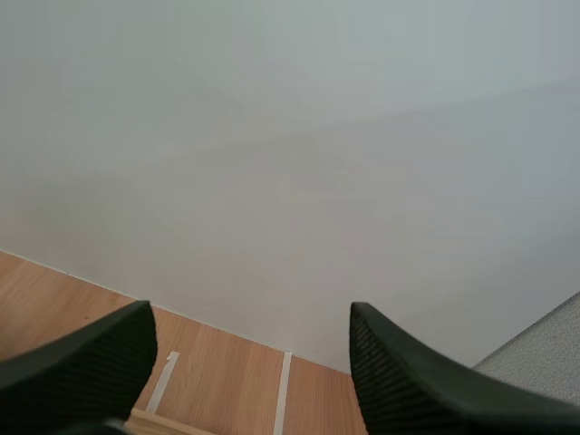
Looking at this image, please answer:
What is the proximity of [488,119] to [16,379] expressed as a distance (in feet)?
1.17

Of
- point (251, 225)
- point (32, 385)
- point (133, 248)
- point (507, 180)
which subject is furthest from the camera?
point (133, 248)

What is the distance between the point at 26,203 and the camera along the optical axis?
436 mm

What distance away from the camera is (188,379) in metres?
0.47

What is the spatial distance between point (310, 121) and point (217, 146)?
0.10 m

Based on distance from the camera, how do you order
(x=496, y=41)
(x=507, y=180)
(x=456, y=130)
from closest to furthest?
1. (x=496, y=41)
2. (x=456, y=130)
3. (x=507, y=180)

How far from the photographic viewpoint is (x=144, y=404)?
42.2 centimetres

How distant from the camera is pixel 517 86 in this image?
29.2 cm

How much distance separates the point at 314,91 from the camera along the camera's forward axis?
313mm

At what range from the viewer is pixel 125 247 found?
0.46m

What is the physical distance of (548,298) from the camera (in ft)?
1.41

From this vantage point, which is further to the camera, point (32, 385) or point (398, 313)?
point (398, 313)

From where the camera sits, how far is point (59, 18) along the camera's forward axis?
29.9 centimetres

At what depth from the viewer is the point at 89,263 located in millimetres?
489

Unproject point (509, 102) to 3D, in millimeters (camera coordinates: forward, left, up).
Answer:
(300, -188, 102)

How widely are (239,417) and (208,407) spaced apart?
4.2 cm

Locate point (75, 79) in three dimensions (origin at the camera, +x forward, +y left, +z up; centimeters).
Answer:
(33.1, 20.6, 13.5)

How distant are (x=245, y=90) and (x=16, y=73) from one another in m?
0.22

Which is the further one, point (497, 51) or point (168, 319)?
point (168, 319)

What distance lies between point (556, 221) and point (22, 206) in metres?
0.62

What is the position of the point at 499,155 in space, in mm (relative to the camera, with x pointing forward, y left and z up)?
(329, -196, 62)

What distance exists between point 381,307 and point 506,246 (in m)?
0.17

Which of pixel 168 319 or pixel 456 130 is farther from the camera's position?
pixel 168 319
